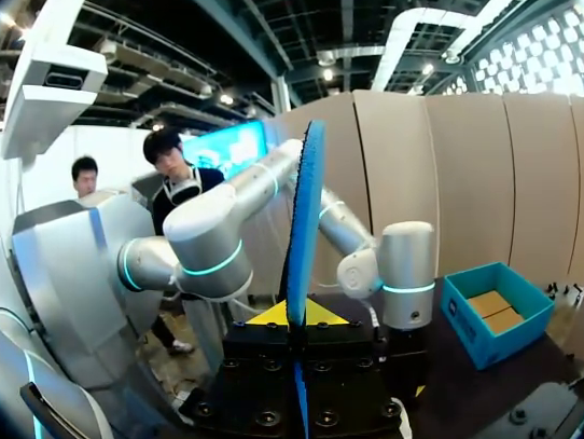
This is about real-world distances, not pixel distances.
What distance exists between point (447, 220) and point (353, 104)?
1.293 metres

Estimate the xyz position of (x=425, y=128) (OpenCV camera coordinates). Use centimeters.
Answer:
(112.3, -76.7, 157.6)

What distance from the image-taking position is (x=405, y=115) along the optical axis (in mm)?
1520

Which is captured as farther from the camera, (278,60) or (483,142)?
(278,60)

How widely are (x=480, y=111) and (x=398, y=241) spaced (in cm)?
190.2

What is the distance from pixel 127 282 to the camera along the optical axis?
39.2 cm

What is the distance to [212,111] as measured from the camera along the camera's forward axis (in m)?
5.893

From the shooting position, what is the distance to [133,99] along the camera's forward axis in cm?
410.2

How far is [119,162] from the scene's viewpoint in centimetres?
238.4

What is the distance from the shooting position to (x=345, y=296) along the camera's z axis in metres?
0.984

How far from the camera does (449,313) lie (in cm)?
61.1

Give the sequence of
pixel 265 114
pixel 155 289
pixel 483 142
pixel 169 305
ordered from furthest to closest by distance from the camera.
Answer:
pixel 265 114, pixel 169 305, pixel 483 142, pixel 155 289

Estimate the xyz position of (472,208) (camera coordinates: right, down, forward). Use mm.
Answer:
(1552, -89, 1504)

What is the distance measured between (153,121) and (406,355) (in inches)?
271.96

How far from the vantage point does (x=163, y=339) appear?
1657 mm

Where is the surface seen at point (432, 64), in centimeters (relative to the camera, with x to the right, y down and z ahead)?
(355.1, -395.5, 393.4)

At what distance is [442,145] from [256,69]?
5.062 m

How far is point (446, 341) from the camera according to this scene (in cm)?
53.1

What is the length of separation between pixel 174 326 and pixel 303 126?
2.471 metres

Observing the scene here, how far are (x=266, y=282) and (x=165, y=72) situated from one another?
466.7 centimetres

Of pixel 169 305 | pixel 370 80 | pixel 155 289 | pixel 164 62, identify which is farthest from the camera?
pixel 370 80

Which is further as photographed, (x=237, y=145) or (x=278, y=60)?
(x=278, y=60)
